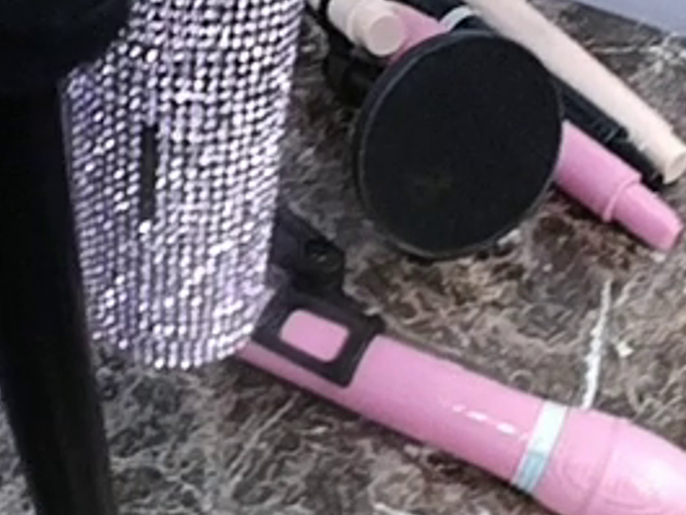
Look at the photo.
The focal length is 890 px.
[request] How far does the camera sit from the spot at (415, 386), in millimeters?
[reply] 343mm
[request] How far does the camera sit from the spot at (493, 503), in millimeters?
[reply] 345mm
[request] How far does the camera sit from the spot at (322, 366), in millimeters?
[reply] 345mm
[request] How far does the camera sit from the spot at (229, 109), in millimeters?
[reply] 136mm
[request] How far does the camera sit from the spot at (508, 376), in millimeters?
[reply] 394mm
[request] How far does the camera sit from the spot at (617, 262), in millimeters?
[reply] 457mm
